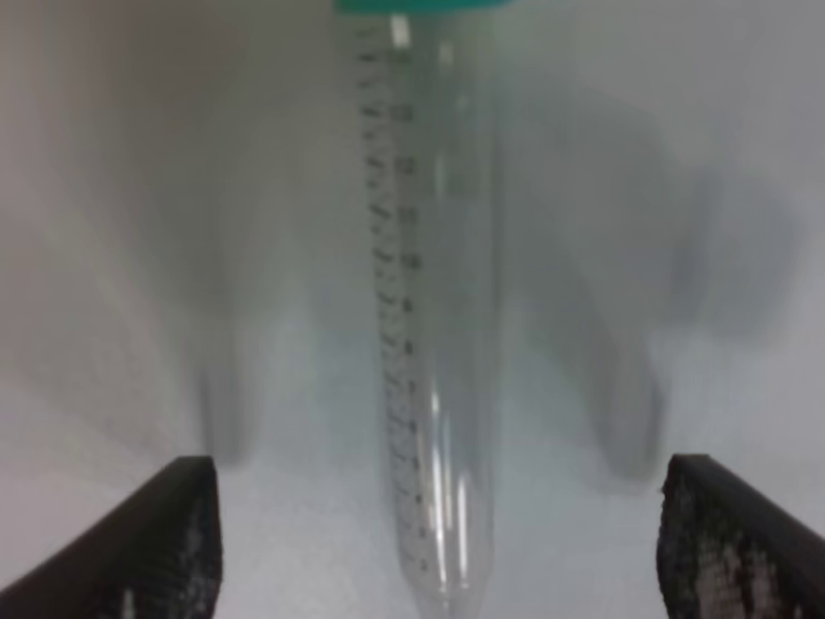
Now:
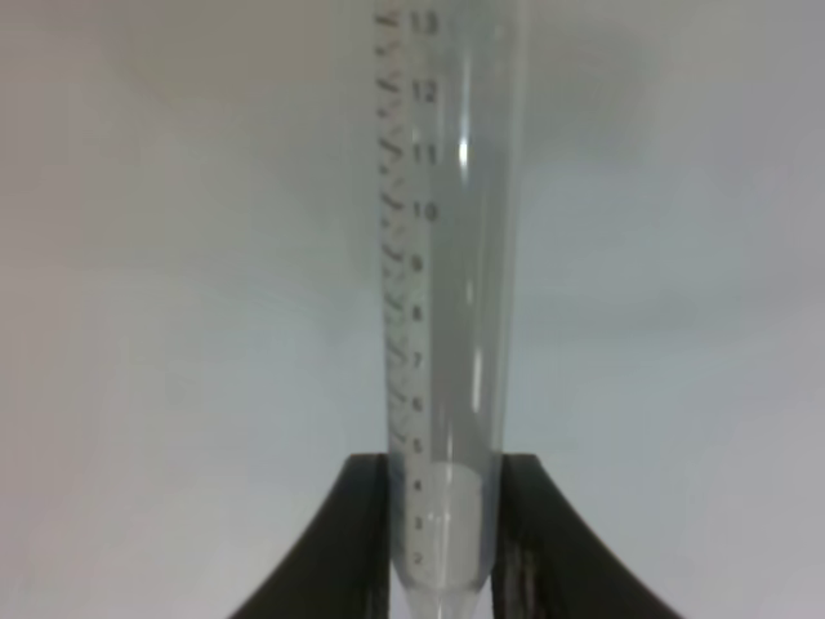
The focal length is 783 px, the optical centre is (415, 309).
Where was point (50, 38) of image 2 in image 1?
out of view
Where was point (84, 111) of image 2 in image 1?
out of view
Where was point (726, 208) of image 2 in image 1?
out of view
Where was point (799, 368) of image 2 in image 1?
out of view
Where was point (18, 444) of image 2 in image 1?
out of view
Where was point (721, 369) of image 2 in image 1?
out of view
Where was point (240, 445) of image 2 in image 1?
hidden
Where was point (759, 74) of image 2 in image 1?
out of view
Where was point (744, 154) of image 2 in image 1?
out of view
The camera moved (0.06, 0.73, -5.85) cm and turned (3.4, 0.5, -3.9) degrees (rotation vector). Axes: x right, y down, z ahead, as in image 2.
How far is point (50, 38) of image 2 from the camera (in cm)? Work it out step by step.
Same point in image 1: out of view, so can't triangulate
Estimated depth ≈ 16.0 cm
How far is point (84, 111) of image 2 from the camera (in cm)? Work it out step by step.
Same point in image 1: out of view, so can't triangulate
Estimated depth ≈ 16.4 cm
